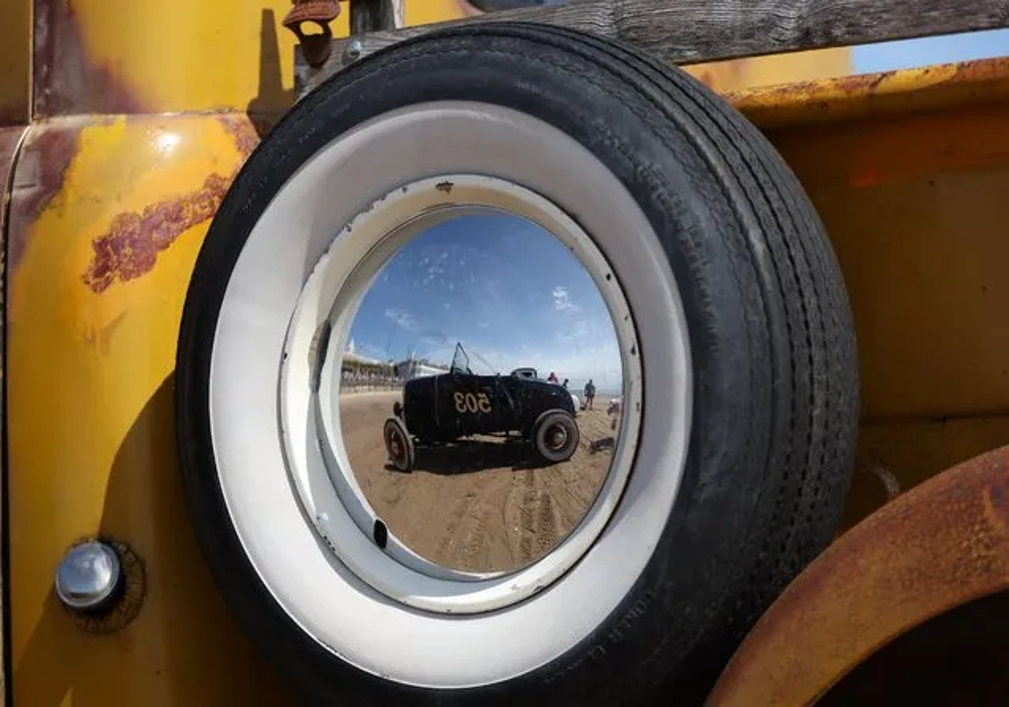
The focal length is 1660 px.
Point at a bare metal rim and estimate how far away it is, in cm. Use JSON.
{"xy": [338, 319], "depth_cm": 163.9}
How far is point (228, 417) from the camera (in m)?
1.605
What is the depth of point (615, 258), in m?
1.443
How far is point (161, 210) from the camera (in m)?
1.741
